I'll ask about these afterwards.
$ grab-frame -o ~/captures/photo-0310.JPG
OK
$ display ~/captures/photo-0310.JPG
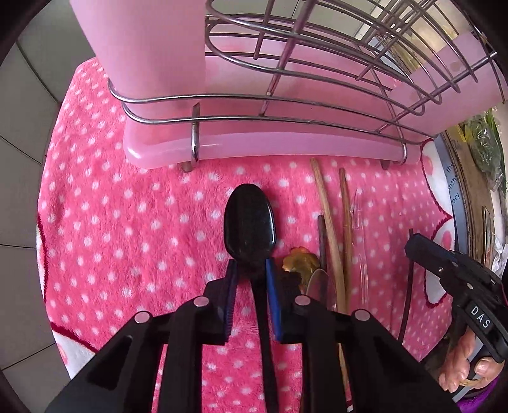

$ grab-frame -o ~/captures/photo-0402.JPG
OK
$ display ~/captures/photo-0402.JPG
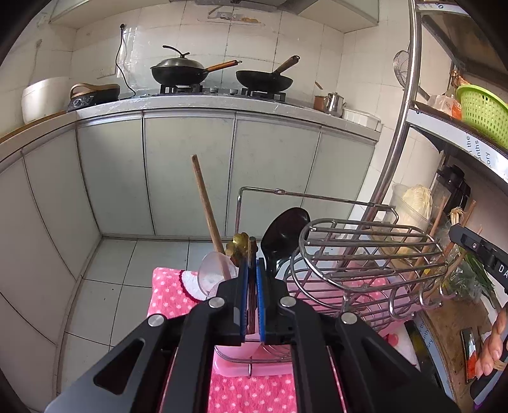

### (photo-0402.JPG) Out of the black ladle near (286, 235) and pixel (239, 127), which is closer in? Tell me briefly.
The black ladle near (286, 235), by the look of it.

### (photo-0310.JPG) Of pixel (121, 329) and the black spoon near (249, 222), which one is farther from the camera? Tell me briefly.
The farther one is the black spoon near (249, 222).

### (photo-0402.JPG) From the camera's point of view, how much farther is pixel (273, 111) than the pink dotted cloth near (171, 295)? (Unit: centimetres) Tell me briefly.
Something like 43.3 centimetres.

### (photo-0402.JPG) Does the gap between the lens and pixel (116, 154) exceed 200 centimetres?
No.

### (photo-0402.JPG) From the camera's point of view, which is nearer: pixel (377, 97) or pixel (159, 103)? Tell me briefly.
Pixel (159, 103) is the nearer one.

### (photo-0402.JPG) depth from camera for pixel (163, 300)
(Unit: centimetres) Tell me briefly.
I'd estimate 28.5 centimetres.

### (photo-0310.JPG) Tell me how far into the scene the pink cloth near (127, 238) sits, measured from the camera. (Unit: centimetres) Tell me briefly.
Estimated at 11.6 centimetres.

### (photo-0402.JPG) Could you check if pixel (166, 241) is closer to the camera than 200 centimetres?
Yes.

